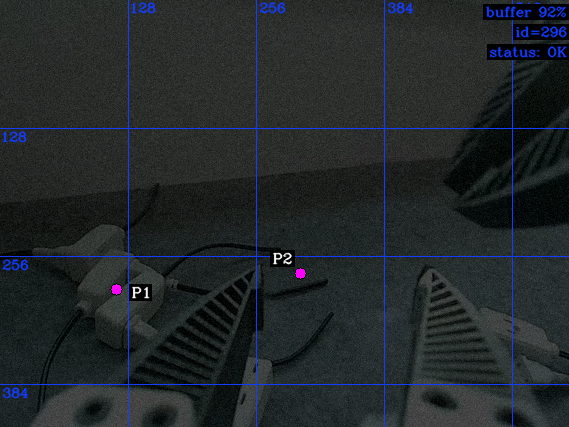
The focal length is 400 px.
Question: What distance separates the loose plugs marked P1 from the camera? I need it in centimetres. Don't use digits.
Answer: Twenty-nine centimetres

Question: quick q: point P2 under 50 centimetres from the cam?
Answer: Yep

